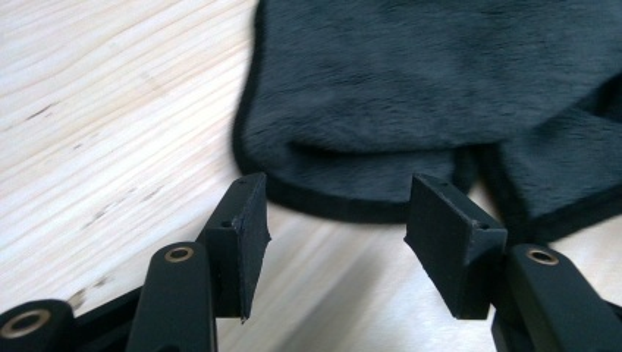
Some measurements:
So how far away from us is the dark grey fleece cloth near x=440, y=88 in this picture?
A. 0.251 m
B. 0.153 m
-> B.
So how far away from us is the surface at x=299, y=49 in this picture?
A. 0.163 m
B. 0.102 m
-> A.
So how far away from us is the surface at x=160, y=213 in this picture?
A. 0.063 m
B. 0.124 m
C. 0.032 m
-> B.
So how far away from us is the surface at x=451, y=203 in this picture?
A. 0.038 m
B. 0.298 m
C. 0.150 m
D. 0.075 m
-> D.
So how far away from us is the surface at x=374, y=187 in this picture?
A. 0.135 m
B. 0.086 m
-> A.
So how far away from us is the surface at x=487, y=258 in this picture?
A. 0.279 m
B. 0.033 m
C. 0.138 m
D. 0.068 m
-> D.
